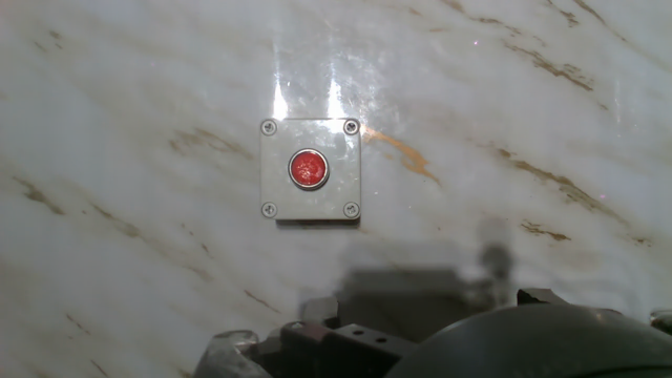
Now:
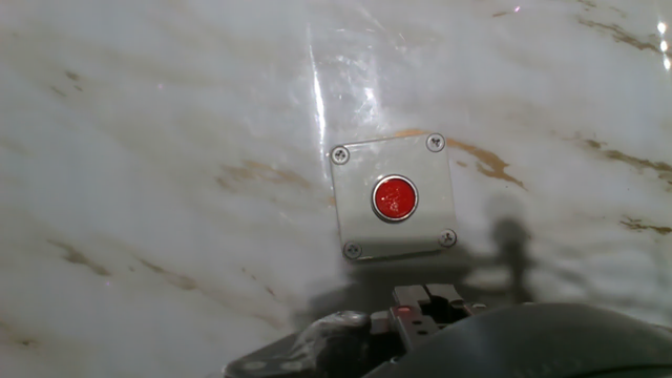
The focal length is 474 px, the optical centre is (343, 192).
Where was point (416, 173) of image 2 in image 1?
[329, 150]
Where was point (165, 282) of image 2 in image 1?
[112, 228]
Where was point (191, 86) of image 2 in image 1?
[158, 57]
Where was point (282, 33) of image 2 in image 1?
[245, 21]
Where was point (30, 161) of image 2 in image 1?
[9, 105]
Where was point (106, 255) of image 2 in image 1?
[63, 197]
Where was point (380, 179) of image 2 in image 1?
[298, 150]
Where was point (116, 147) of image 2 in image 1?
[85, 102]
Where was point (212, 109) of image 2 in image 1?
[174, 80]
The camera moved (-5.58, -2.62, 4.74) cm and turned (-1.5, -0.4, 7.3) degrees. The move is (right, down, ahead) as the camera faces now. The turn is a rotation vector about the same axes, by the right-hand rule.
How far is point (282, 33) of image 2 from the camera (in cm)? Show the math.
Match in image 1: (245, 21)
Lens distortion: small
With the camera's turn undone = (245, 21) rotated by (1.5, 0.4, -7.3) degrees = (226, 21)
Shift in x = 226 - 282 = -56 px
Pixels from centre = 226 - 343 = -117 px
Depth = (focal length * move right - pixels from centre * move ahead) / shift = (474 * (-5.58) - (-117) * 4.74) / (-56) = (-2644.92 - (-554.58)) / (-56) = -2090.34 / (-56) = 37.3 cm
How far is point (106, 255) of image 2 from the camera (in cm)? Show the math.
Match in image 1: (63, 197)
Lens distortion: small
With the camera's turn undone = (63, 197) rotated by (1.5, 0.4, -7.3) degrees = (70, 220)
Shift in x = 70 - 106 = -36 px
Pixels from centre = 70 - 343 = -273 px
Depth = (focal length * move right - pixels from centre * move ahead) / shift = (474 * (-5.58) - (-273) * 4.74) / (-36) = (-2644.92 - (-1294.02)) / (-36) = -1350.9 / (-36) = 37.5 cm
